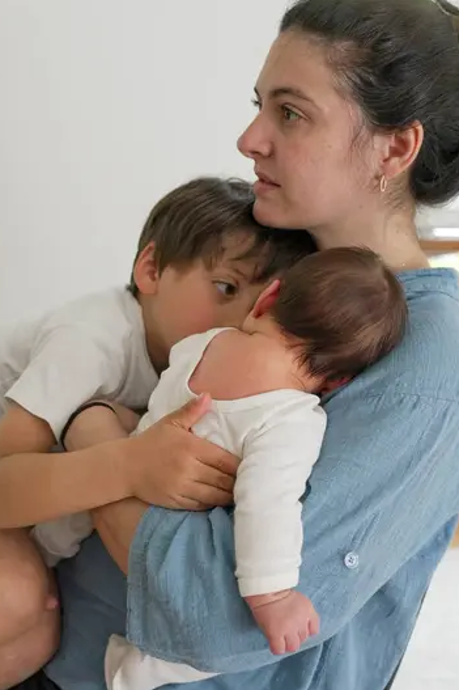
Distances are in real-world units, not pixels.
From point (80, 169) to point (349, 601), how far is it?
5.12 ft

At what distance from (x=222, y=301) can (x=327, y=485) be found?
1.15 feet

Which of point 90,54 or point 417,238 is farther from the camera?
point 90,54

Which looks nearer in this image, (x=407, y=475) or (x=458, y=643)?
(x=407, y=475)

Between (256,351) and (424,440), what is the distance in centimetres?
20

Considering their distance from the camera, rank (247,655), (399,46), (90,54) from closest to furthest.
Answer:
(247,655), (399,46), (90,54)

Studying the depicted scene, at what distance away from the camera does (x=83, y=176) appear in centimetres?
224

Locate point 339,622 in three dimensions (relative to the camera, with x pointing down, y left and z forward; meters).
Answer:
(0.28, -0.11, 0.93)

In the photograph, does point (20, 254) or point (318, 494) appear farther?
point (20, 254)

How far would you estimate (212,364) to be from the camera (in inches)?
39.2

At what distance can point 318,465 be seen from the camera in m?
0.94

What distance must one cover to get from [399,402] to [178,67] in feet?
5.01

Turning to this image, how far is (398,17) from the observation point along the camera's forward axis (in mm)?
1118

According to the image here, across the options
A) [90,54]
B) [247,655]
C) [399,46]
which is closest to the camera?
[247,655]

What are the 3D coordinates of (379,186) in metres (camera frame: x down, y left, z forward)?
(-0.21, -0.20, 1.18)

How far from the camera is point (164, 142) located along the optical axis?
229cm

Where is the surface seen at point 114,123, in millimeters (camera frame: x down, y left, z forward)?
(-544, 283, 2236)

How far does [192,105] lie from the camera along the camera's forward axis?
7.53ft

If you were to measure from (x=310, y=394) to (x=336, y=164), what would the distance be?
0.32 m

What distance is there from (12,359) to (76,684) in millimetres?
457

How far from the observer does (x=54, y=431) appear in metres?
1.07

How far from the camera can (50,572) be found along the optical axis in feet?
3.80

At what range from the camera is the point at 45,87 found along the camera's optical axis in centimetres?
216
